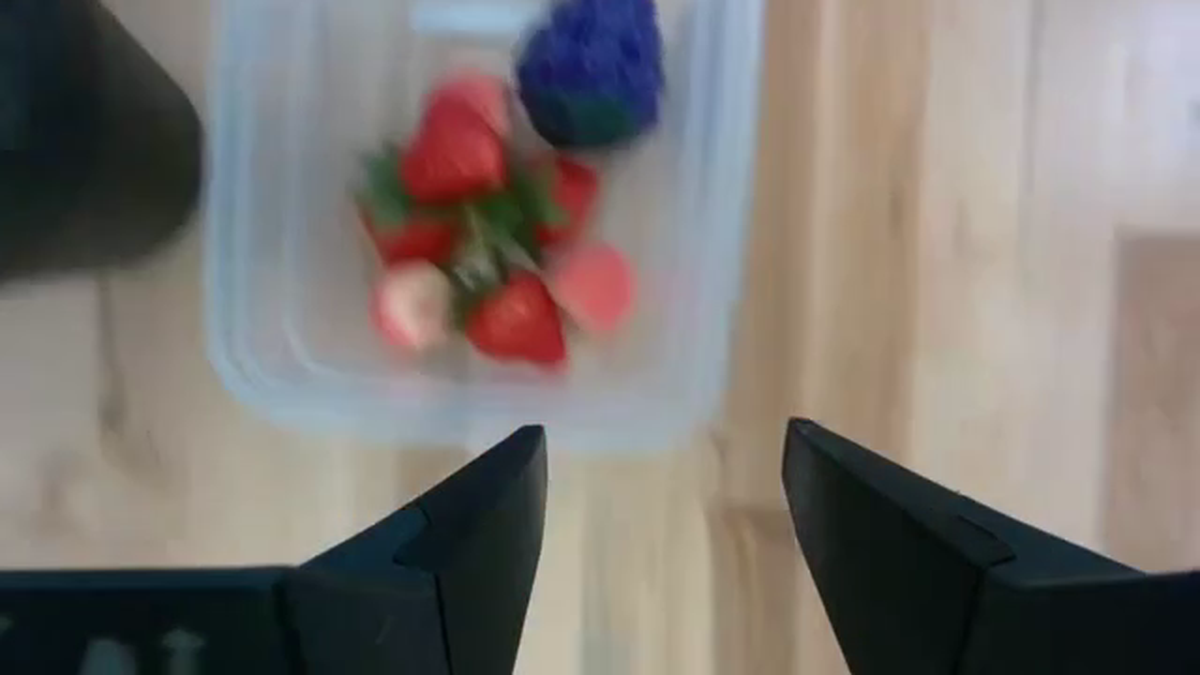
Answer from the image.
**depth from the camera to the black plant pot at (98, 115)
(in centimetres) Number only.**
14.7

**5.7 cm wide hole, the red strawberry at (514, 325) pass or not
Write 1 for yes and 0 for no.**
1

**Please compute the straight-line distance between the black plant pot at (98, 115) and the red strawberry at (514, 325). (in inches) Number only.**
4.6

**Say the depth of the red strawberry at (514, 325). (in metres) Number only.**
0.196

